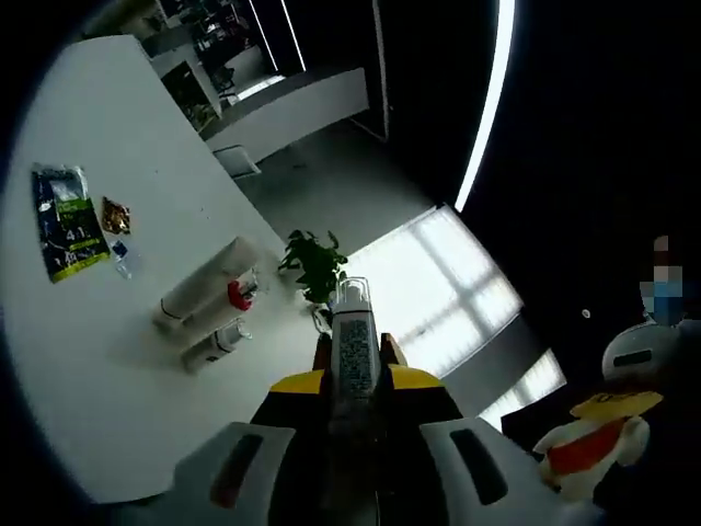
Pixel (401,181) and pixel (285,362) differ in depth, and the closer of them is pixel (285,362).
Pixel (254,338) and pixel (313,203) differ in depth, and the closer of them is pixel (254,338).
Pixel (505,379) and pixel (328,102) differ in depth, and the closer of them is pixel (505,379).
Along the camera's viewing axis, pixel (308,228) is three hundred one centimetres out.
The Euclidean distance from pixel (328,102) to pixel (285,362) measures three hundred eleven centimetres.
